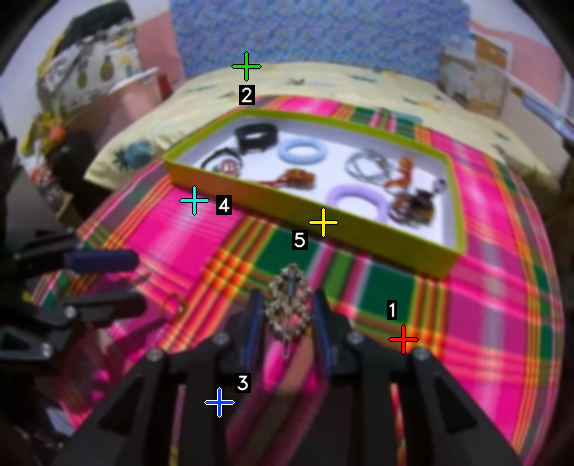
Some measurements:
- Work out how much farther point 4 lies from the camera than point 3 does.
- ~14.5 cm
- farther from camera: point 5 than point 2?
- No
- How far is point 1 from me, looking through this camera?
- ~11.4 cm
